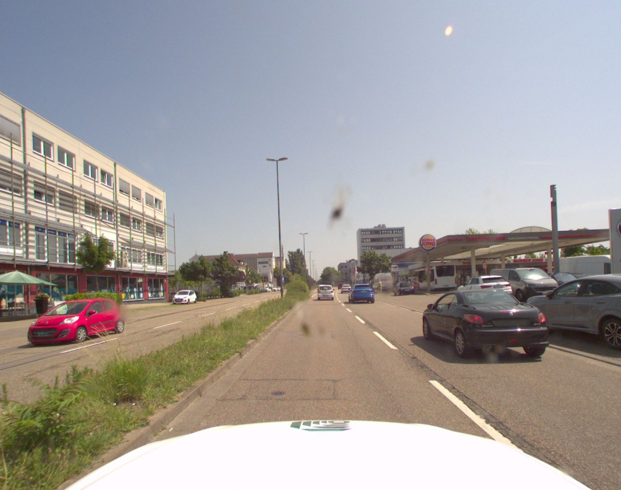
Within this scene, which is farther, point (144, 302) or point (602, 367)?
point (144, 302)

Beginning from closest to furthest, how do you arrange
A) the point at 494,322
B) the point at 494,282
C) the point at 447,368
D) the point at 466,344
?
the point at 494,322
the point at 447,368
the point at 466,344
the point at 494,282

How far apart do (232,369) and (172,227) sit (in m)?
43.4

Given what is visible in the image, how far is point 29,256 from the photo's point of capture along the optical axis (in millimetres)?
25165

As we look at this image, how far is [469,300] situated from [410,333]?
4576 millimetres

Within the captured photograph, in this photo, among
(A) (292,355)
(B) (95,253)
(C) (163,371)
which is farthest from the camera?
(B) (95,253)

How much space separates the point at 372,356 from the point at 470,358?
6.48 feet

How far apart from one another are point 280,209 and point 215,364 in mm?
19886

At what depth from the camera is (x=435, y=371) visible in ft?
20.2

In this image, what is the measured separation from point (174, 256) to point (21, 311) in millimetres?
22865

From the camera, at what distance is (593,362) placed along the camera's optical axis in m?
6.58

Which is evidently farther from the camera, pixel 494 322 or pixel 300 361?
pixel 300 361

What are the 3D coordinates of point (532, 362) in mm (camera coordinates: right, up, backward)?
(4210, -2210, -6627)

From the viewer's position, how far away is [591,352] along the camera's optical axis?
23.6 ft

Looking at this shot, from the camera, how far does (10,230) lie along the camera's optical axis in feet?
83.4

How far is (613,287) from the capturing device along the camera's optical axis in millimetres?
7605

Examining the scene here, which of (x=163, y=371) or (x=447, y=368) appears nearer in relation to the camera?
(x=163, y=371)

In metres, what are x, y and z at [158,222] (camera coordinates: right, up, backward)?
(-17.71, 2.44, -42.98)

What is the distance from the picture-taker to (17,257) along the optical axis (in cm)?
2415

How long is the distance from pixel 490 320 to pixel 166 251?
43577 mm

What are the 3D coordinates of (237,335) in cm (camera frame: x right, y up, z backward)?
(-194, -239, -946)

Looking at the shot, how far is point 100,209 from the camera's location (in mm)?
33870

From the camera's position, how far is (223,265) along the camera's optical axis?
54667 mm
